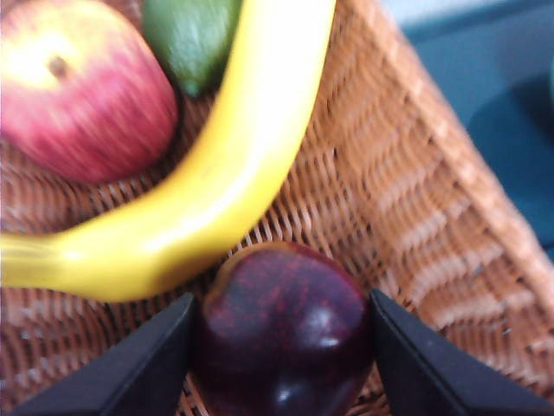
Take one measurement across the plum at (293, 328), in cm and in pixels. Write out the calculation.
Actual size ≈ 4.8 cm
Edge pixels: (194, 328), (372, 328)
Apparent size = 372 - 194 = 178 px
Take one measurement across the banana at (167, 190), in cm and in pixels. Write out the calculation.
Actual size ≈ 14.5 cm
Edge pixels: (64, 291), (329, 34)
Apparent size = √((329 - 64)² + (291 - 34)²) = 369 px
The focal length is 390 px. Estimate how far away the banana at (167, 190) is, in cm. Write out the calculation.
Distance = focal length × actual size / apparent size = 390 × 14.5 / 369 = 15.3 cm
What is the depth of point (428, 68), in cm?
23.6
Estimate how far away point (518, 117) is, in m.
0.226
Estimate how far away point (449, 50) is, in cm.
24.1
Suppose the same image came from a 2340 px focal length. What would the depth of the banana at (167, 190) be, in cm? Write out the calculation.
Distance = focal length × actual size / apparent size = 2340 × 14.5 / 369 = 92.0 cm
